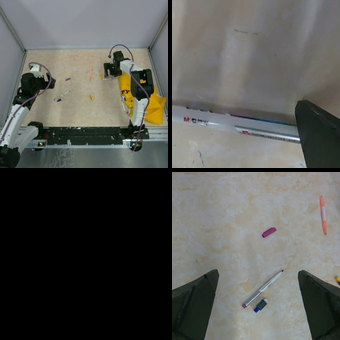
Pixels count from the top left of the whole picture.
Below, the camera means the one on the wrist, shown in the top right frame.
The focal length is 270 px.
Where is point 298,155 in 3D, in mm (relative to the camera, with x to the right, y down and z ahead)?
(26, 44, 173)

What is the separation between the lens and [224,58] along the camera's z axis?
14.7 centimetres

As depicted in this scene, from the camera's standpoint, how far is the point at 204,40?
0.468ft

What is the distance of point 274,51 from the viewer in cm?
14.2

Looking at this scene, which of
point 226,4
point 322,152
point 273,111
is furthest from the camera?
point 273,111

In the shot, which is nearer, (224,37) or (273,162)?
(224,37)

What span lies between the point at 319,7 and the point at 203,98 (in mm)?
83

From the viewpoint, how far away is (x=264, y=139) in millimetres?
170

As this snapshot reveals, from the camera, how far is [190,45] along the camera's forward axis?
0.145 metres

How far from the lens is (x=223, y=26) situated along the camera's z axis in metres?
0.138

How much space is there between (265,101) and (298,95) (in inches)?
0.76

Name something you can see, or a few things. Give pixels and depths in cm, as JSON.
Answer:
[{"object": "white pen", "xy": [225, 121], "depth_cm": 16.1}]

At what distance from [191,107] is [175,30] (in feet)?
0.163

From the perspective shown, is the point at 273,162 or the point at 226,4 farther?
the point at 273,162

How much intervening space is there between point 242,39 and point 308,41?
0.034 meters

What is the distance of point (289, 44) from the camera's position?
13.9 cm

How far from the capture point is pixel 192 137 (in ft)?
0.578

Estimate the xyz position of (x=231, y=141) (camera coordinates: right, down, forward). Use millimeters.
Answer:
(-16, 37, 174)
